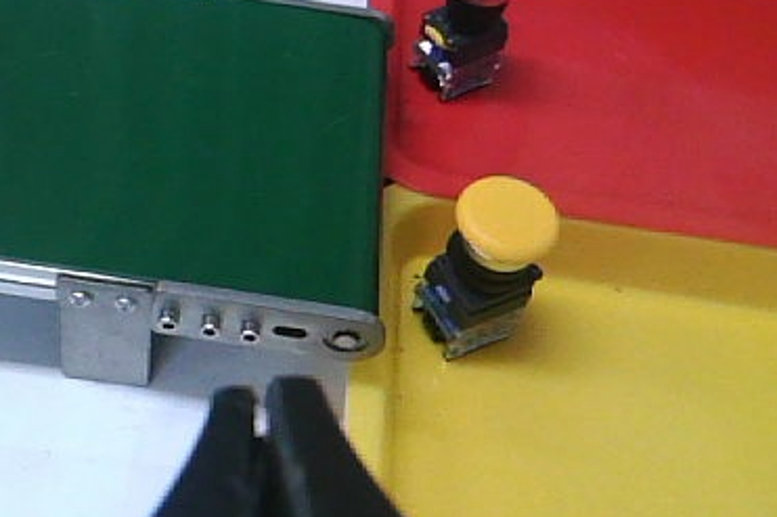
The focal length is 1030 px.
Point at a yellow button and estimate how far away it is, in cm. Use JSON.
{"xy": [505, 216], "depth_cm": 37.3}
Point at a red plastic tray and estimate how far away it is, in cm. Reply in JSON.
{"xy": [719, 72], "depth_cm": 54.7}
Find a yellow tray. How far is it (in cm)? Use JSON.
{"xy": [677, 480], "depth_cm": 39.5}
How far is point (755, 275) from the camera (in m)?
0.440
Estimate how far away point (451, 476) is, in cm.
38.9
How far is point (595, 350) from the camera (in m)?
0.429
